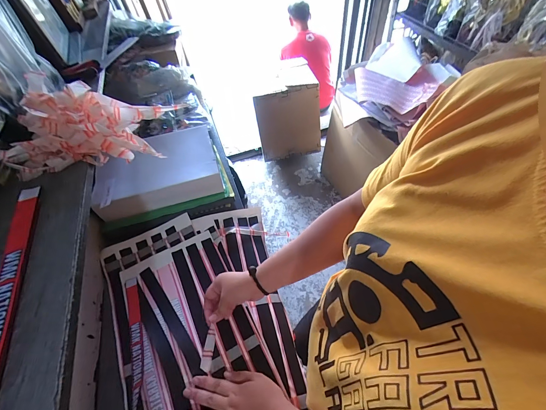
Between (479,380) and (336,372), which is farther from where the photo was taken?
(336,372)

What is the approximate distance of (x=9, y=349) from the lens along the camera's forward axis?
251 millimetres

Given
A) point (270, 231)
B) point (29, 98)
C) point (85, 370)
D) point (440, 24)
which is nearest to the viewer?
point (29, 98)

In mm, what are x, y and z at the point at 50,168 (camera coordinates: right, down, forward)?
(-319, -53, 387)

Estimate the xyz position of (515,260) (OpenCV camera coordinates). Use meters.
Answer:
(0.154, 0.035, 0.173)

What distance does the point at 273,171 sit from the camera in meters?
1.82

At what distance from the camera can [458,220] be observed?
211 mm

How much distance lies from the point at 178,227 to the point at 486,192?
598 millimetres

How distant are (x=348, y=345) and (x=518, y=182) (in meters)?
0.21

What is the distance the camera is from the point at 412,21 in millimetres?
1230

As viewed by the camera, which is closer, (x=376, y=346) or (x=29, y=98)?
(x=376, y=346)

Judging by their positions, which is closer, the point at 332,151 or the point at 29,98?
the point at 29,98

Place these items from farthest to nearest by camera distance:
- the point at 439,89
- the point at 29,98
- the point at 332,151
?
the point at 332,151
the point at 439,89
the point at 29,98

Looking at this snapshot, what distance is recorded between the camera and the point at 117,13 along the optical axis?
3.627 ft

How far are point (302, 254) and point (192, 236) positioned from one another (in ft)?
0.97

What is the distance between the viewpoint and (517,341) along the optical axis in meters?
0.16

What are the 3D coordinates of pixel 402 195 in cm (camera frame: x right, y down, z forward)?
(12.2, -0.9, 25.7)

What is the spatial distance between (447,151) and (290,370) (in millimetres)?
428

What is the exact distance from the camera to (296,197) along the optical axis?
5.523ft

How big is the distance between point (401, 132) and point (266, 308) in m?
0.88

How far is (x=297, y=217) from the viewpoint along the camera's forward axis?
161.6 cm

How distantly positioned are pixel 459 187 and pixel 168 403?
514mm

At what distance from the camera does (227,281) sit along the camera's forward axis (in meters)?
0.48
